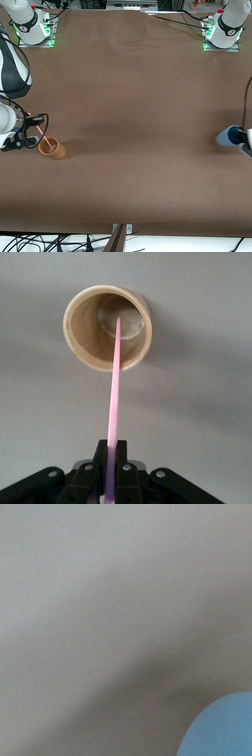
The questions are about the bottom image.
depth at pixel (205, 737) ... 0.168m
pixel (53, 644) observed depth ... 0.315m
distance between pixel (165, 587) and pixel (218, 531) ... 0.056m
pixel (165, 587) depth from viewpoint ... 0.314m
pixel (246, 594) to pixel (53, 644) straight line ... 0.145m
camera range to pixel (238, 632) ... 0.320m
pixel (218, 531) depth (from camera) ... 0.310m
